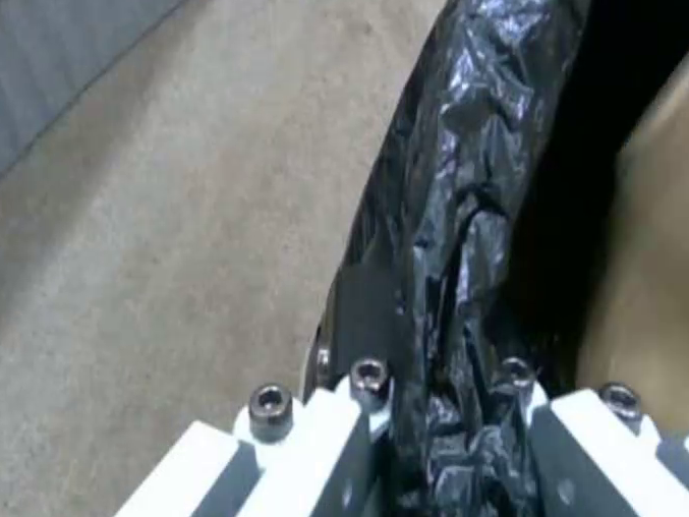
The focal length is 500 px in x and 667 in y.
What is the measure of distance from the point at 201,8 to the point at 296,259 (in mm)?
335

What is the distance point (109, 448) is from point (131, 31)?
0.395m

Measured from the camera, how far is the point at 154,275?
52.1cm

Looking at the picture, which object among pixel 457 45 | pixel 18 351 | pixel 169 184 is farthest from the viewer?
pixel 169 184

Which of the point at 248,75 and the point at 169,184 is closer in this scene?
the point at 169,184

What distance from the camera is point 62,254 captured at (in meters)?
0.525

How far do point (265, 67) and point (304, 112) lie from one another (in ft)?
0.259

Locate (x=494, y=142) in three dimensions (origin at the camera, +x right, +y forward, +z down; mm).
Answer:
(34, 112, -20)

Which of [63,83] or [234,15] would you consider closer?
[63,83]

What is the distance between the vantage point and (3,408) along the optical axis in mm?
458

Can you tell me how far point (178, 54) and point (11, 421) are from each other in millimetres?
379

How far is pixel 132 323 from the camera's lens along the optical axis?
0.499 m

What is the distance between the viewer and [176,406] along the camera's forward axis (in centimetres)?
46.7

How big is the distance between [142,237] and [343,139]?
0.246m

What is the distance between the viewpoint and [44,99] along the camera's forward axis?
1.854 ft

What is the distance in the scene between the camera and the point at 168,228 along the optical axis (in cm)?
54.5

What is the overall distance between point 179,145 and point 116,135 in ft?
0.243

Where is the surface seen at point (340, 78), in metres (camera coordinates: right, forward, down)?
(-0.004, 0.658, -0.179)

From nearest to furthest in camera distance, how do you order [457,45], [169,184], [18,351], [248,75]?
[457,45] → [18,351] → [169,184] → [248,75]

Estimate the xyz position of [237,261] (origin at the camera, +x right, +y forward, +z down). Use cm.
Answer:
(-11.3, 53.4, 0.2)

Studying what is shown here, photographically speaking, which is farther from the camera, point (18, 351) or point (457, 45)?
point (18, 351)

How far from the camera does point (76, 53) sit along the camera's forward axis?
1.897ft

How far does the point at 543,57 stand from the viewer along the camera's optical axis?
12.1 centimetres
